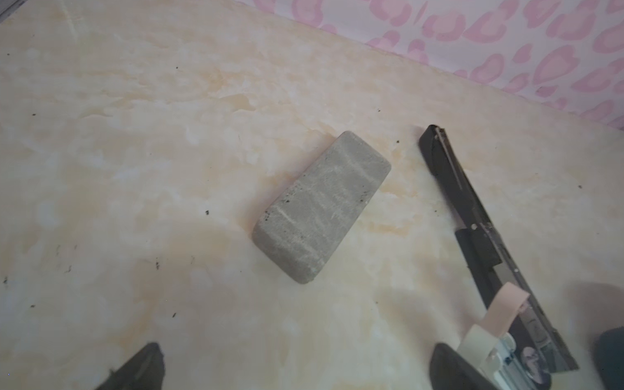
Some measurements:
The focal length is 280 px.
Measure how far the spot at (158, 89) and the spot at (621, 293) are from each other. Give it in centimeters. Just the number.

61.4

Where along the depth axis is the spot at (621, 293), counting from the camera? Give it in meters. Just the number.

0.376

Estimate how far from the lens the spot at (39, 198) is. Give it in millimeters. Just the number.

209

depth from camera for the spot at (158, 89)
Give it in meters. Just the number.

0.305

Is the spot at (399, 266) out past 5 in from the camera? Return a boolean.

true

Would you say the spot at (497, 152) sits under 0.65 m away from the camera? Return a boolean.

true

